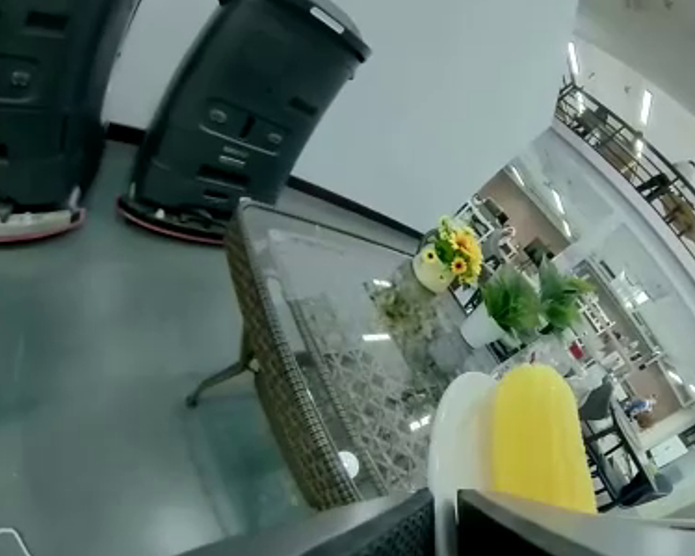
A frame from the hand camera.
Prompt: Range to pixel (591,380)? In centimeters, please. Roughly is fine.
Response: 36 centimetres or so.

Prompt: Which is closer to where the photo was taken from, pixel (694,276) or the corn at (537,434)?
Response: The corn at (537,434) is the nearer one.

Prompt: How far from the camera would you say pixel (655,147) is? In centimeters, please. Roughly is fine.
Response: Depth: 287 centimetres.

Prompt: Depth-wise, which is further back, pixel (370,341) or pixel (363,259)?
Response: Pixel (363,259) is the farther one.

